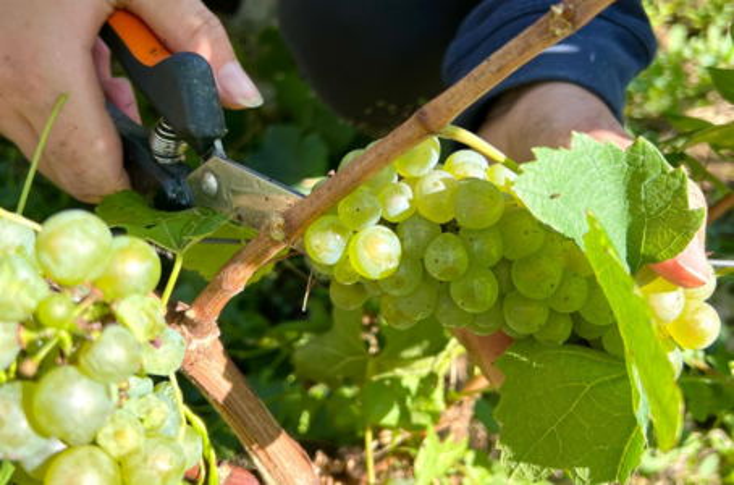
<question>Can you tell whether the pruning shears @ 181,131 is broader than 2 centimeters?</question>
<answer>yes</answer>
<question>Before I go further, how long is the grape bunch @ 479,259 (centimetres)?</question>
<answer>13.0</answer>
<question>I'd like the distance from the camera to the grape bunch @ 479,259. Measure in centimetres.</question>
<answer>32.9</answer>
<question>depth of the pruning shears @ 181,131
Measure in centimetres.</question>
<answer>39.2</answer>
